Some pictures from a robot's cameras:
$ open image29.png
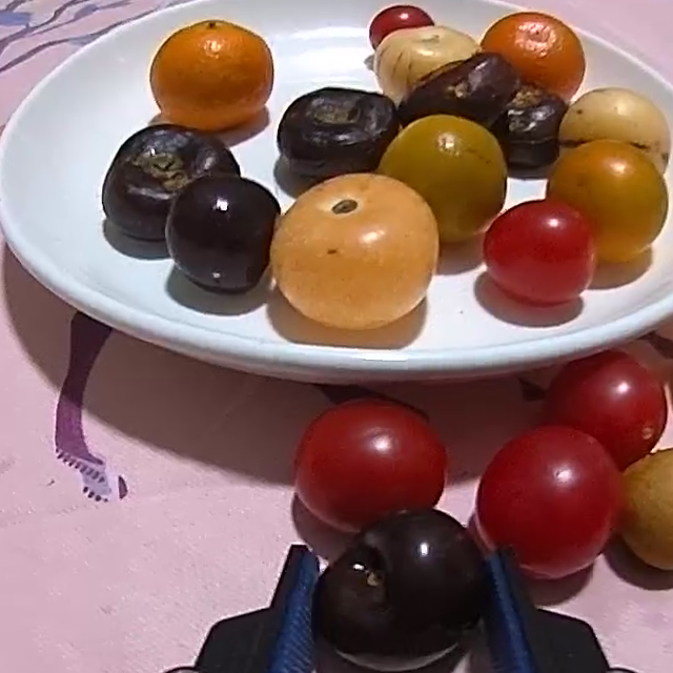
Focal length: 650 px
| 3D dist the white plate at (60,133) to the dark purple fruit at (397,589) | 19.9 centimeters. |
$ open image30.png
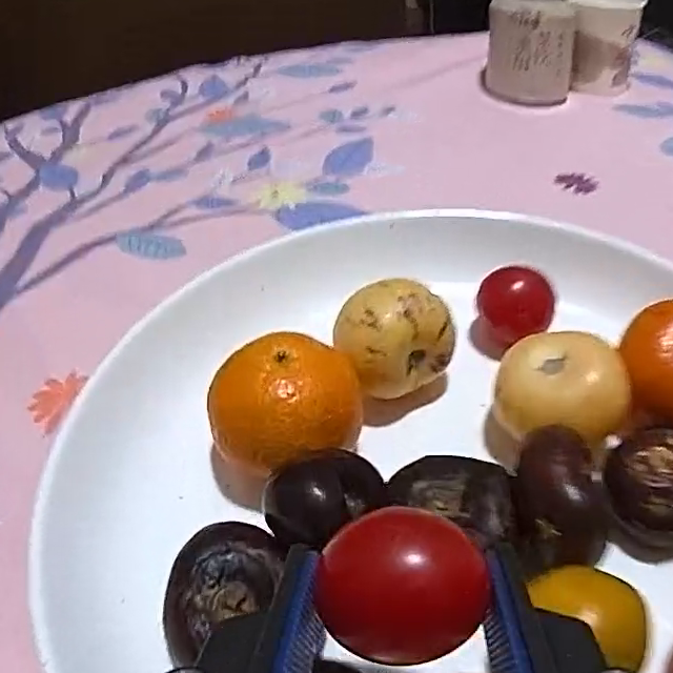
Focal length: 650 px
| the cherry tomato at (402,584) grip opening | 2.9 centimeters. |
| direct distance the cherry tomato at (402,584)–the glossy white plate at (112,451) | 12.5 centimeters. |
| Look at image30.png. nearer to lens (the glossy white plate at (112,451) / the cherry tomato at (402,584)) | The cherry tomato. |
